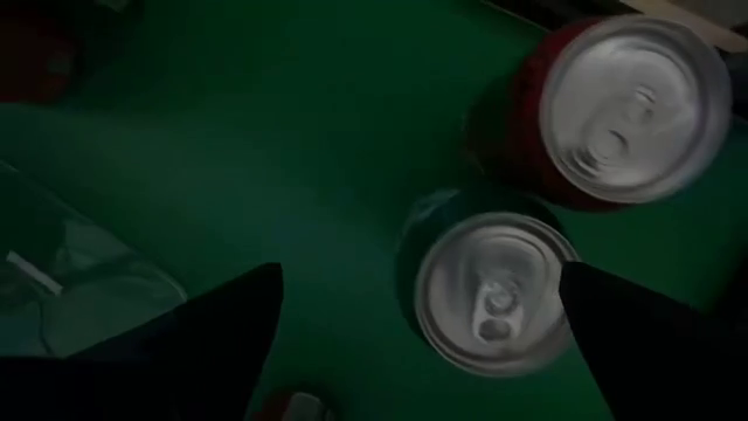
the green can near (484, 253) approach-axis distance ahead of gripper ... 0.019 m
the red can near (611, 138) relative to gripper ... right: 0.064 m, then up: 0.036 m, then forward: 0.024 m
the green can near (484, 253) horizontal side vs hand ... right
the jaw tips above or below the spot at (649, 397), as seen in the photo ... above
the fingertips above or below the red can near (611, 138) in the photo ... below
